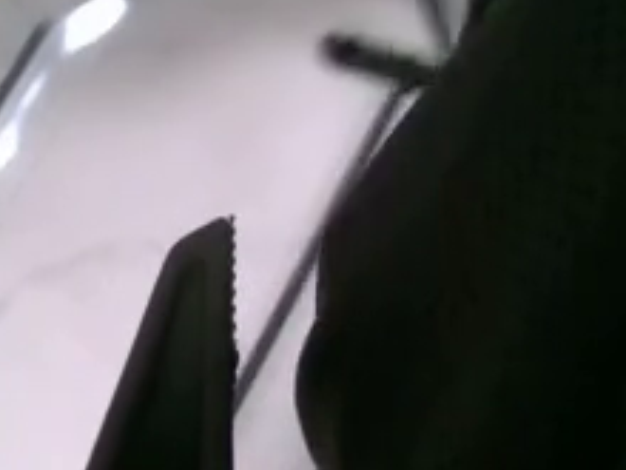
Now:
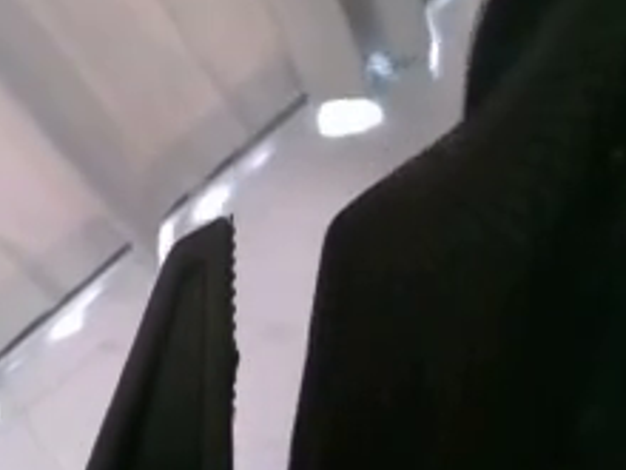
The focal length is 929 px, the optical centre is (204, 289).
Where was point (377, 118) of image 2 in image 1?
[122, 8]
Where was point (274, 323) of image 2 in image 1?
[91, 247]
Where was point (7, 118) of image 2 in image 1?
out of view
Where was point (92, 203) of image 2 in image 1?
out of view
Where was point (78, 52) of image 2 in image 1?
out of view
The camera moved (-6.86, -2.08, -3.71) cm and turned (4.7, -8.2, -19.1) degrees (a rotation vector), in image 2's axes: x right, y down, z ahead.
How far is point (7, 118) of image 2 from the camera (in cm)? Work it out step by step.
Match in image 1: out of view, so can't triangulate
Depth ≈ 130.0 cm
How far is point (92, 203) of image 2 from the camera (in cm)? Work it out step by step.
Match in image 1: out of view, so can't triangulate
Depth ≈ 146.5 cm
